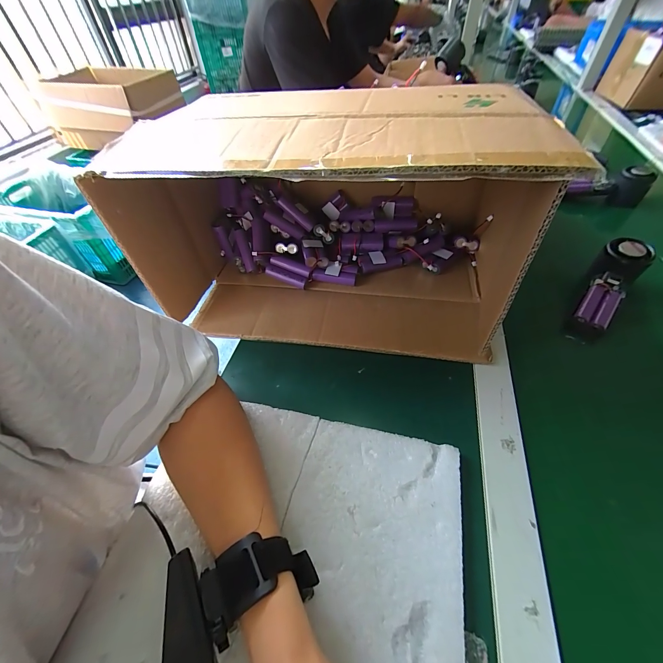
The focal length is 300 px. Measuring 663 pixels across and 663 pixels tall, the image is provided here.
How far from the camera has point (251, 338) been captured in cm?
40.3

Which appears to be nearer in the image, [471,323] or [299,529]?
[299,529]

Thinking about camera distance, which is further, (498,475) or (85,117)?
(85,117)

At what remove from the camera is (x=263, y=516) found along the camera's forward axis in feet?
0.709

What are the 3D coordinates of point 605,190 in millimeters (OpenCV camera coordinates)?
(530, -273, 583)

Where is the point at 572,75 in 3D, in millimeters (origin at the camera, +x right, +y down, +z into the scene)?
(1051, -1117, 1316)

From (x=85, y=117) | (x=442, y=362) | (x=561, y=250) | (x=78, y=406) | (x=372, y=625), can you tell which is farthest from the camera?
(x=85, y=117)

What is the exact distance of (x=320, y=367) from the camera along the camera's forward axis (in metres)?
0.375

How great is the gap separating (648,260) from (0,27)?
2.653 m

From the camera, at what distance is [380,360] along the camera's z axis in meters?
0.377

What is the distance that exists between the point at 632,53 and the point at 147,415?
1.573 m

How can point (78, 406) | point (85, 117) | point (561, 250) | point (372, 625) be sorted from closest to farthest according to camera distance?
point (78, 406) < point (372, 625) < point (561, 250) < point (85, 117)

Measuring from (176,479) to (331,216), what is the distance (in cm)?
43.2

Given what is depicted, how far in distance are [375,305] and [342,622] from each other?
32.6 cm

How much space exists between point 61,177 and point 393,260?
6.664 feet

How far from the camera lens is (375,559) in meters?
0.240

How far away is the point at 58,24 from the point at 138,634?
2.711 m

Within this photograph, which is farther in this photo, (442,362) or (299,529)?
(442,362)

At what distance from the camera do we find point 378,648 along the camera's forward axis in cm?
20.9

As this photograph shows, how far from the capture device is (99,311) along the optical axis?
186mm

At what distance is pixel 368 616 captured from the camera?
219mm

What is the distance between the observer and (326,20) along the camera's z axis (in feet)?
2.663

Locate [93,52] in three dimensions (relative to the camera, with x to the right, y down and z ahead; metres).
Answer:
(-1.427, -1.669, 1.807)
